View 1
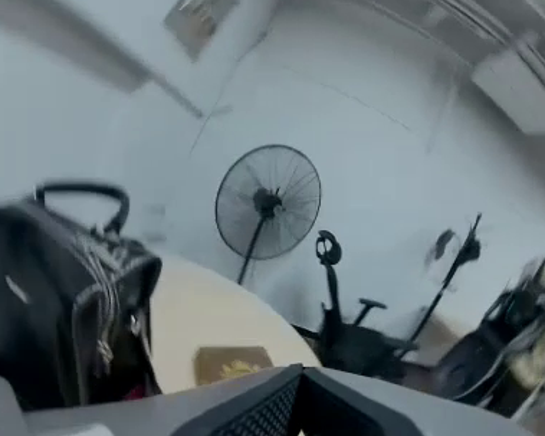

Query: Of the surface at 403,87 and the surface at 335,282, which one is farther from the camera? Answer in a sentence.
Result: It's the surface at 403,87.
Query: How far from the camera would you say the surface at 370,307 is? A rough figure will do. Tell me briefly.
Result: About 144 centimeters.
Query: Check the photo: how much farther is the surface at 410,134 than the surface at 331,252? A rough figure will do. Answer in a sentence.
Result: It's 47 centimeters farther away.
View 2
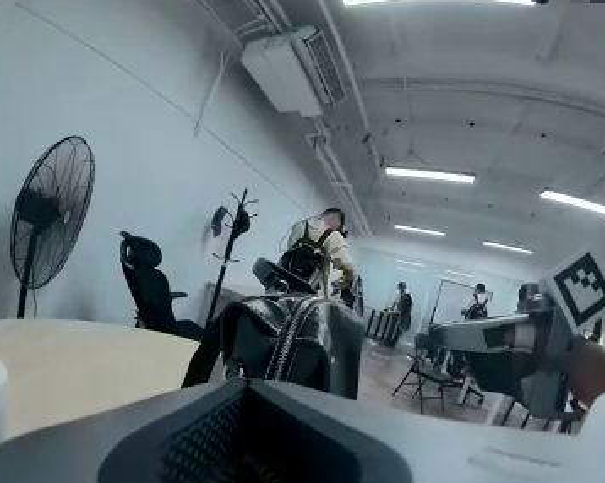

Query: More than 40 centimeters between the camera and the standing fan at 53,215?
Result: yes
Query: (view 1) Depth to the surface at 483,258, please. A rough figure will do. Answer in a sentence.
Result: Its depth is about 151 centimeters.
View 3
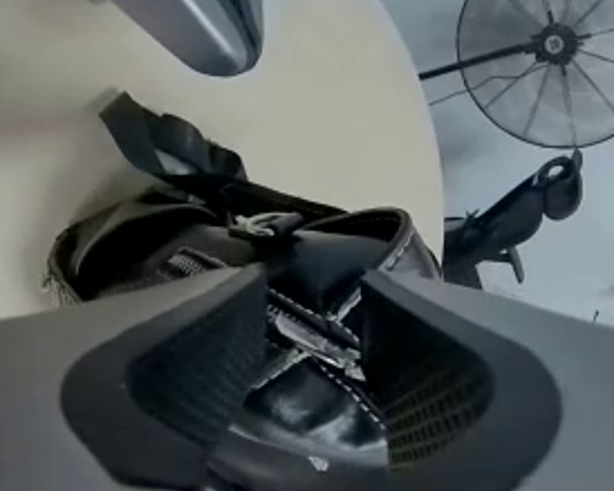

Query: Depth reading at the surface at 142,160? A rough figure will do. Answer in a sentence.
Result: It's 27 centimeters away.
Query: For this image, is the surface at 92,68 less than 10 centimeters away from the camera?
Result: no
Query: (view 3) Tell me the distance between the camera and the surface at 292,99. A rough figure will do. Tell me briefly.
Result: 45 centimeters or so.
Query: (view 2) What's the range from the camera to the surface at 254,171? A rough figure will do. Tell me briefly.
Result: About 280 centimeters.
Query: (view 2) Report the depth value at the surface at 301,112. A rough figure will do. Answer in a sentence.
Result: It's 272 centimeters away.
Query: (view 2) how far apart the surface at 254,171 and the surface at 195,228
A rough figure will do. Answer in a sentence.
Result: That's roughly 103 centimeters.
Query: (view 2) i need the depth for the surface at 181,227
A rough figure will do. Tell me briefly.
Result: About 201 centimeters from the camera.
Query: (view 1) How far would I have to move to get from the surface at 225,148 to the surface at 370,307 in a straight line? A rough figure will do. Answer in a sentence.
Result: The distance is about 172 centimeters.
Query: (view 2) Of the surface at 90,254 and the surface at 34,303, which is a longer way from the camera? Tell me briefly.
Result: The surface at 90,254.
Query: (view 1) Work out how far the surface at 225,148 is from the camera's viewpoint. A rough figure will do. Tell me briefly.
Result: Depth: 181 centimeters.
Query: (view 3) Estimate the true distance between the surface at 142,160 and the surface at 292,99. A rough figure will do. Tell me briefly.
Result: approx 26 centimeters
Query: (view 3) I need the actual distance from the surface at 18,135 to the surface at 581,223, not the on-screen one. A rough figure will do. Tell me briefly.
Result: Estimated: 210 centimeters.
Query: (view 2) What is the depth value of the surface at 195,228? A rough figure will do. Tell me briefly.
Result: Estimated at 215 centimeters.
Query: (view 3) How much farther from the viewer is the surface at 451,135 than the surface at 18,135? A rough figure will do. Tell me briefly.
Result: by 146 centimeters
